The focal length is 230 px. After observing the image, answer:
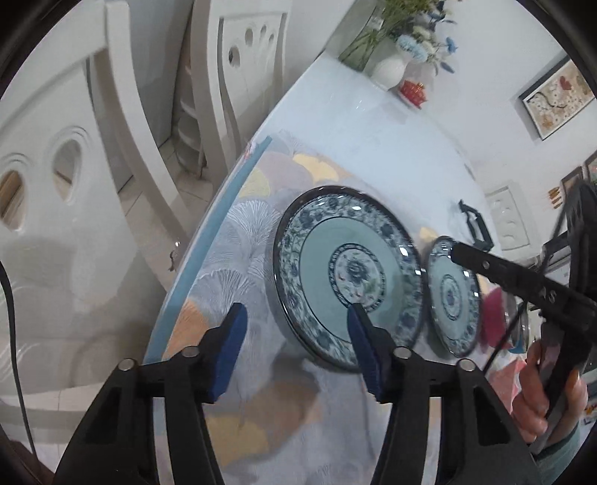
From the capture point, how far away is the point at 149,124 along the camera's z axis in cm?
75.3

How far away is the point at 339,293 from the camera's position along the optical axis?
0.624 ft

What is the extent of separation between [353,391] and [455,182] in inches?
23.37

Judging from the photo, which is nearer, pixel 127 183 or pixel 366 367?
pixel 366 367

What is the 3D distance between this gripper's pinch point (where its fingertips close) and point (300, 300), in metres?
0.040

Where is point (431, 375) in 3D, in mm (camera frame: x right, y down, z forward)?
(50, 46, 64)

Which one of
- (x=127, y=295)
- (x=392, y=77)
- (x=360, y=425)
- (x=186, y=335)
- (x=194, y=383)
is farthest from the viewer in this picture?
(x=392, y=77)

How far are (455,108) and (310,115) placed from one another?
2.490 feet

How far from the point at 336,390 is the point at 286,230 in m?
0.135

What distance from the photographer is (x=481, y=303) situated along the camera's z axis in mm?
279

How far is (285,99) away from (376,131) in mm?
189

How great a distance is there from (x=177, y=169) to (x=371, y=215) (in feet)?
3.514

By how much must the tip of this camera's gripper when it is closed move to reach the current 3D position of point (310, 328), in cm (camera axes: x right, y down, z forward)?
(1.1, 2.3, 3.0)

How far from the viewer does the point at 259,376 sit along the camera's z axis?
0.138 metres

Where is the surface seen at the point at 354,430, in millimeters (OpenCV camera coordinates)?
(50, 155, 147)

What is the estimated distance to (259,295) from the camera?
0.528 ft

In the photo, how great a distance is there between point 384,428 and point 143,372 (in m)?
0.209

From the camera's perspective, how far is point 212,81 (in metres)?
0.236

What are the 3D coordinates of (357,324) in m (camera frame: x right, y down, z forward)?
(0.028, 0.035, 0.100)

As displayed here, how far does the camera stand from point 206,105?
263 mm

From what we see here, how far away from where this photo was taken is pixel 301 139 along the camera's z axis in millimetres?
268

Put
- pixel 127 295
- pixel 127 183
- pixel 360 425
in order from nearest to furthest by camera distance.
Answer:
pixel 360 425 → pixel 127 295 → pixel 127 183

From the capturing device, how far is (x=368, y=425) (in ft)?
0.501

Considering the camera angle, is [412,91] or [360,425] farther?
[412,91]

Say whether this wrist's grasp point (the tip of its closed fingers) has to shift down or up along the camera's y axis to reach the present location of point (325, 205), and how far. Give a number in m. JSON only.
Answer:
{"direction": "up", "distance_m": 0.076}

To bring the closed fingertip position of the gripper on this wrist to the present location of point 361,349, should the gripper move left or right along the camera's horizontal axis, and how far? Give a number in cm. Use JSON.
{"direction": "right", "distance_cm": 2.9}

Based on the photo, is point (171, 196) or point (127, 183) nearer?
point (171, 196)
